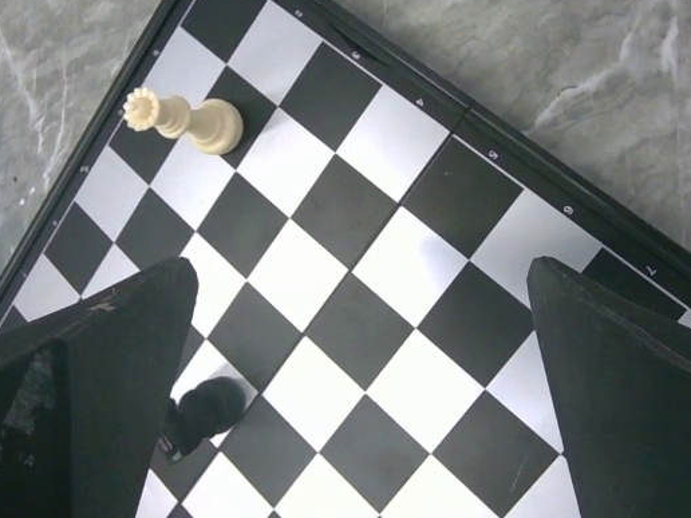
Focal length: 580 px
L/R offset to the marble near (682, 19) (cm): right: 12.4
axial distance tip to the chessboard near (366, 224) (cm): 6.6
the marble near (682, 19) camera depth (cm): 22.5
